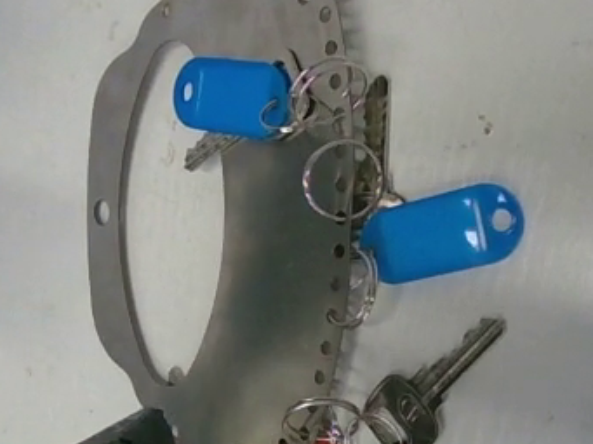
- Compared to the blue-tagged key near <451, 232>, is the silver key near <406, 401> down or up on screen?
= down
- Is the blue-tagged key near <451, 232> too broad to fit between fingers with a 0.01 m opening?
= Yes
- Considering only horizontal position, should the silver key near <406, 401> be moved right or left to be centred in the frame?
= left
- To be horizontally centred in the wrist-camera photo, does the blue-tagged key near <451, 232> need to move right or left?
= left
